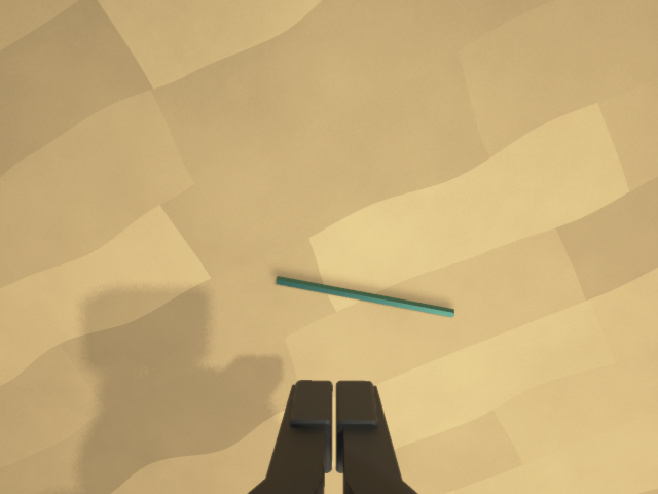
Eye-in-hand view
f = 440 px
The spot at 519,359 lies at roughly eighteen centimetres from the camera.
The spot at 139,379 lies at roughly nineteen centimetres from the camera.
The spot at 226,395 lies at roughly nineteen centimetres from the camera.
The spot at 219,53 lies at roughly fifteen centimetres from the camera.
